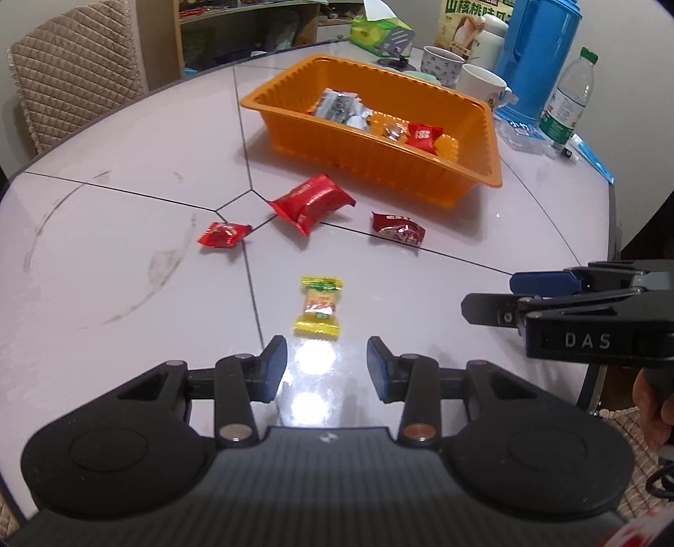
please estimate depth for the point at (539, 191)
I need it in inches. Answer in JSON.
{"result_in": 14.8}
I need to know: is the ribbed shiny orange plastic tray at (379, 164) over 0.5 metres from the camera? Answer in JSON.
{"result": false}
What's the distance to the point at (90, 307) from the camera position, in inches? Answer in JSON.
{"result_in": 8.4}
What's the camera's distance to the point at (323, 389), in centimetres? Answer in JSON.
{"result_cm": 20.6}
